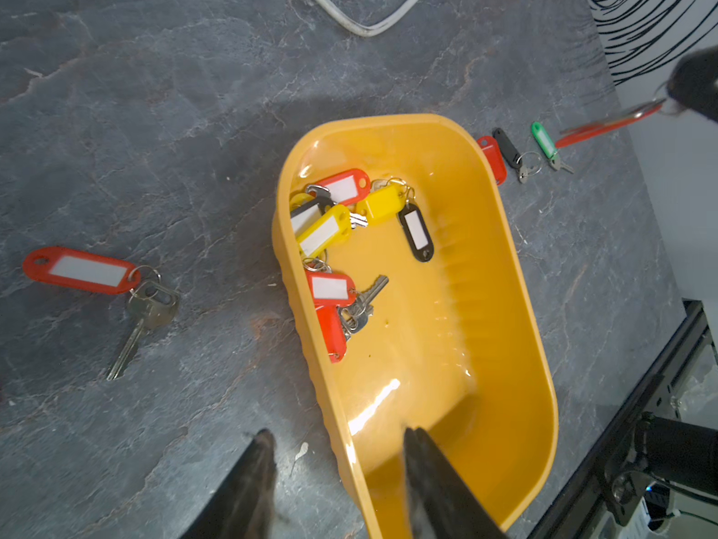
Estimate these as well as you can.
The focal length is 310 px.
Which of the gripper's sides, left or right, faces the red tag at pixel <58, 266> from the wrist camera's view?
Answer:
left
From the camera's view, does putting your hand on the left side of the silver key at pixel <153, 304> and pushing move the silver key at pixel <153, 304> toward the black-tagged key at pixel <411, 217>?
Answer:
yes
A crop window starts centred on the image; to move it farther from the red tag at pixel <58, 266>, should it slide left or right?
Answer:
right
Were the photo reflected across its horizontal midline, where would the silver key at pixel <153, 304> end up, left or right?
Answer:
left
Does the black-tagged key at pixel <411, 217> miss out on being the less distant of it and the red tag at pixel <58, 266> from the lens?
Answer:
yes
